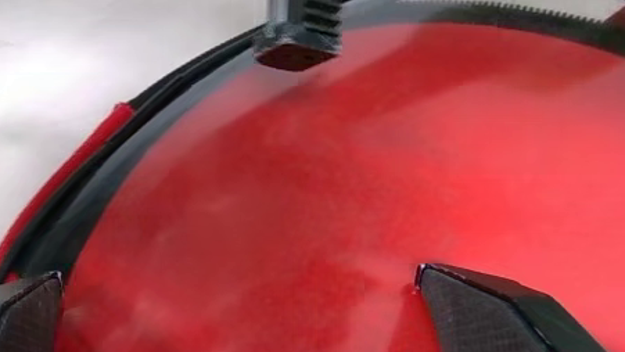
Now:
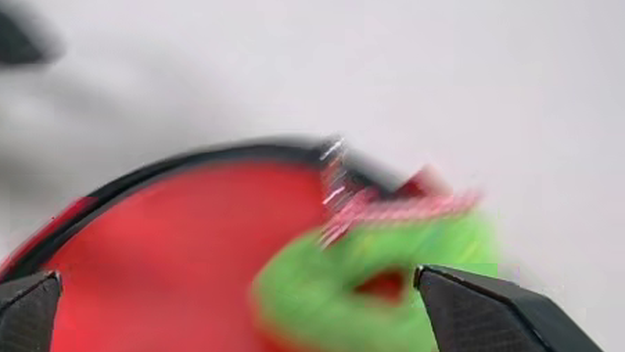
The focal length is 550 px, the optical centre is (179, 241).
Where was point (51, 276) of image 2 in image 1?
on the gripper
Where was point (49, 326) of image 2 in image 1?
on the gripper
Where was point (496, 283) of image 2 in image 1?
on the gripper
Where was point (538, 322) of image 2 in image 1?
on the gripper
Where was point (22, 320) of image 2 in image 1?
on the gripper
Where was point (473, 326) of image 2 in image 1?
on the gripper
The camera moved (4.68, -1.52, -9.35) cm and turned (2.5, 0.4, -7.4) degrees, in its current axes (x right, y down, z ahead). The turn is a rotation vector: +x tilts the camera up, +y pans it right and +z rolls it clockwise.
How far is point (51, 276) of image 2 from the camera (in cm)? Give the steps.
In image 1: it moves with the camera, so can't triangulate
Depth ≈ 10.2 cm
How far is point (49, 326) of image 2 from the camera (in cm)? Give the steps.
In image 1: it moves with the camera, so can't triangulate
Depth ≈ 9.8 cm
